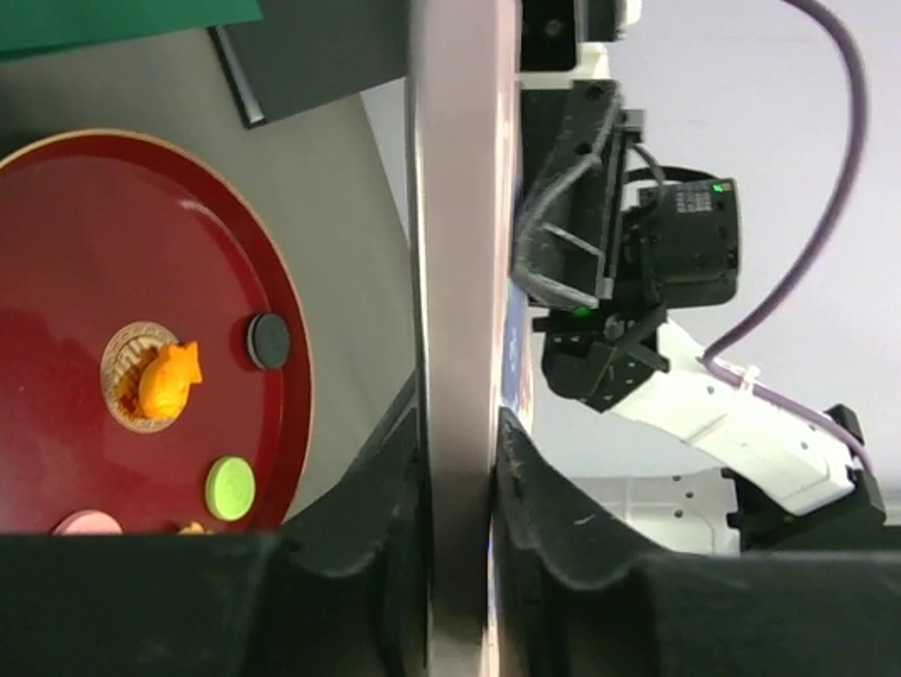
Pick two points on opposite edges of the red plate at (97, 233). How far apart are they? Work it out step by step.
Physical size ≈ 22.8 cm
Edges: (107, 130), (110, 513)
Size in pixels = √((110 - 107)² + (513 - 130)²) = 383 px
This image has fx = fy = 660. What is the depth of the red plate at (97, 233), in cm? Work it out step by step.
Depth = focal length · physical size / size in pixels = 660 · 22.8 / 383 = 39.3 cm
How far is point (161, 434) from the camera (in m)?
0.427
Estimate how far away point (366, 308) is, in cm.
70.5
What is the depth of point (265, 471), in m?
0.516
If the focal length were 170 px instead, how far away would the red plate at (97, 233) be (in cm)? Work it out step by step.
Depth = focal length · physical size / size in pixels = 170 · 22.8 / 383 = 10.1 cm
